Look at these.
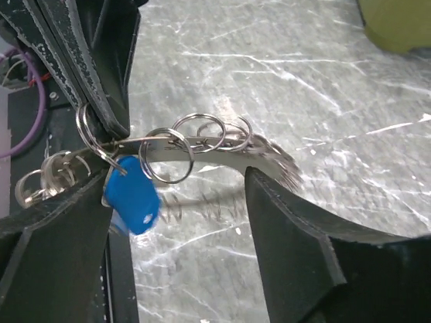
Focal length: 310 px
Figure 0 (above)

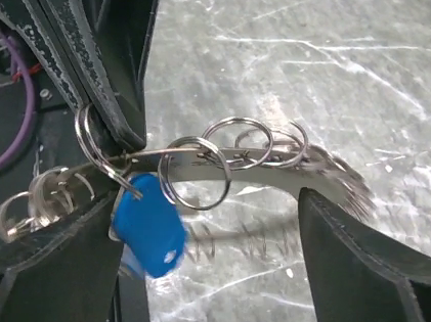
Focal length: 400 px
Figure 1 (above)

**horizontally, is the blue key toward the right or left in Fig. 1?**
left

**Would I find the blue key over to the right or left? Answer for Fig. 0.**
left

